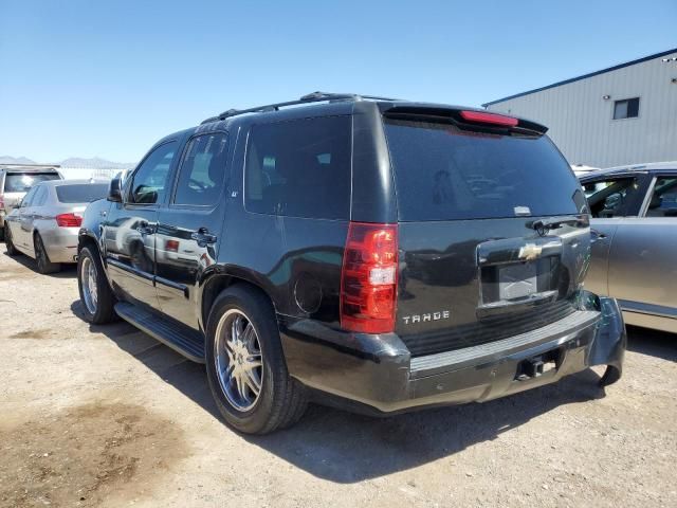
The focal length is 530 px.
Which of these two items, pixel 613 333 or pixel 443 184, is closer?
pixel 443 184

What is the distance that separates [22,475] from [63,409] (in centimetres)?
86

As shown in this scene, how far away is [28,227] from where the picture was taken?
30.1ft

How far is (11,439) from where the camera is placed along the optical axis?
3.17 meters

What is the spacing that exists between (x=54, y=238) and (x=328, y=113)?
23.4 ft

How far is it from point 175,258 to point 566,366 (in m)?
2.63

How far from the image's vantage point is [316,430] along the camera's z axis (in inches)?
127

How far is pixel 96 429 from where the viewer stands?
10.8 feet

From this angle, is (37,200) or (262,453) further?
(37,200)

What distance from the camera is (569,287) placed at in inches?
123

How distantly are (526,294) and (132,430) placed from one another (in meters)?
2.49

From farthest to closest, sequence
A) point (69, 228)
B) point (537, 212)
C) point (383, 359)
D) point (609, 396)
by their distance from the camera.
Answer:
point (69, 228)
point (609, 396)
point (537, 212)
point (383, 359)

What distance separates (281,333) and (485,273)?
42.4 inches

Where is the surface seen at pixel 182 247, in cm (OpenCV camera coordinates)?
(-107, -5, 362)

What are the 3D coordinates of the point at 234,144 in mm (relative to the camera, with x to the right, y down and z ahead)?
(-663, -697, 3346)

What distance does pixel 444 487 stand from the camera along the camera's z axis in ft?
8.54

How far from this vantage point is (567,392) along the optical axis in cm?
372

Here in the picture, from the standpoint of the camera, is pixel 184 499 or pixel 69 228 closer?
pixel 184 499

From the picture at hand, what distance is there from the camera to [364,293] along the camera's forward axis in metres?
2.37

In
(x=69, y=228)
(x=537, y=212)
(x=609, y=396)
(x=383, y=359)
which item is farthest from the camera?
(x=69, y=228)

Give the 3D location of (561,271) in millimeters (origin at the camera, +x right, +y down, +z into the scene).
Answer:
(1271, 100, 3002)

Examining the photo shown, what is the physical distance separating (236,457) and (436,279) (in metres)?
1.51

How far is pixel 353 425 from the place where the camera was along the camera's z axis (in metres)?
3.29
